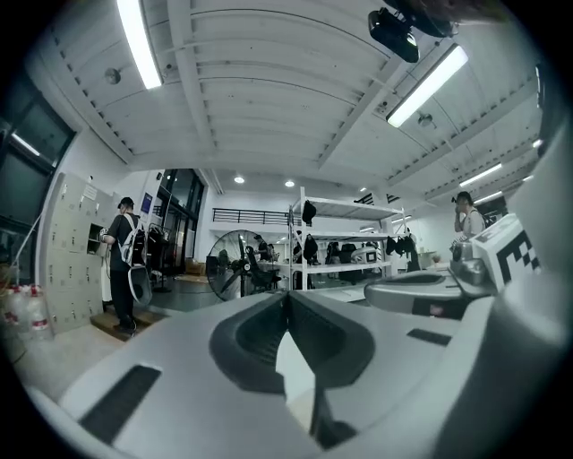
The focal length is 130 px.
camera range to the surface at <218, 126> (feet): 5.1
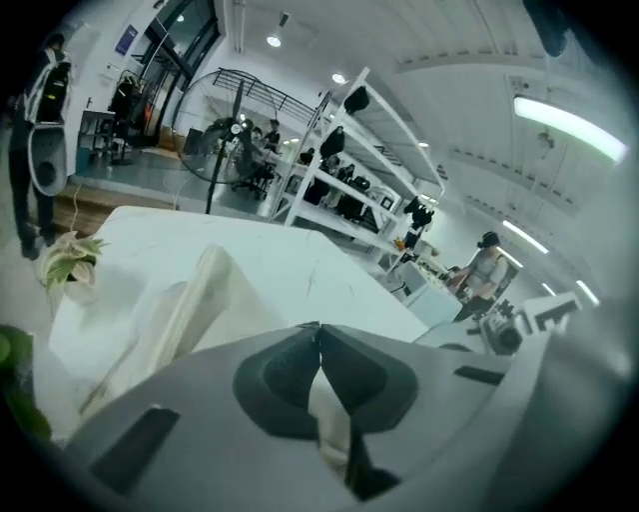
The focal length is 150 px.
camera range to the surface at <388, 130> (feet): 4.3
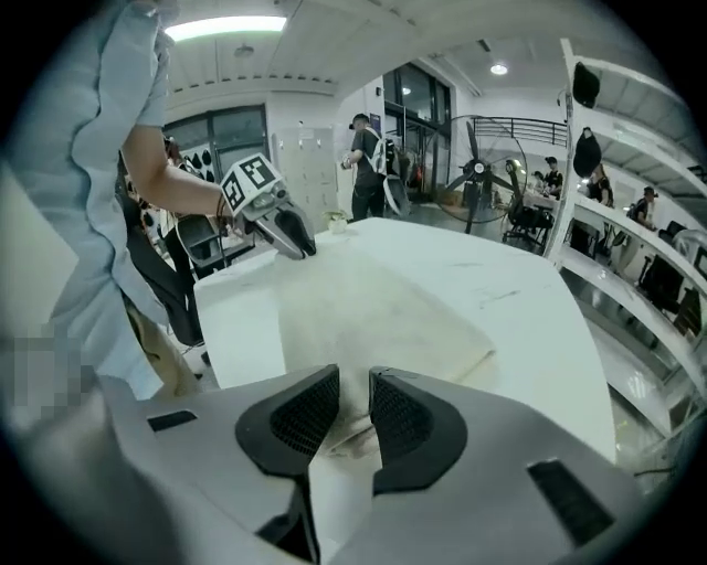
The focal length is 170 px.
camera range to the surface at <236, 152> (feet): 6.5
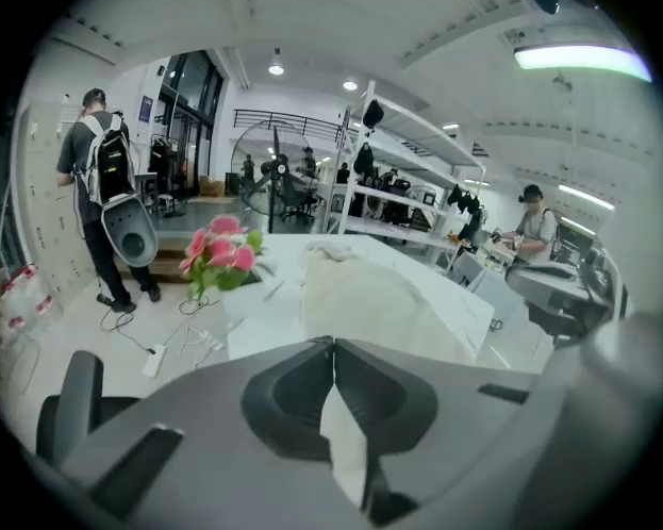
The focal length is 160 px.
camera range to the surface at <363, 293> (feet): 1.2
